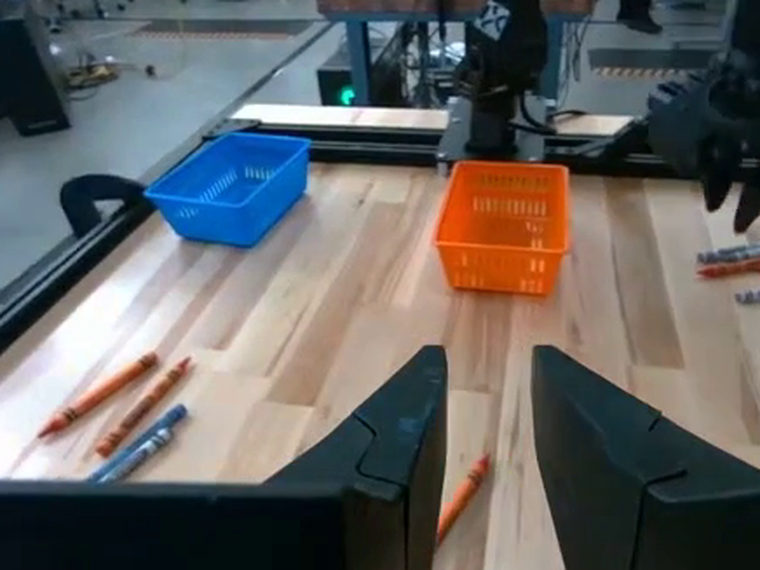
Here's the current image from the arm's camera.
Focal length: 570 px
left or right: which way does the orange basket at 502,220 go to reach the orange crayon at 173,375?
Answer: Left
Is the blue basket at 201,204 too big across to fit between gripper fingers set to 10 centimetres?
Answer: Yes
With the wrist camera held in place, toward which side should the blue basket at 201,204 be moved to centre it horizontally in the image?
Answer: Right
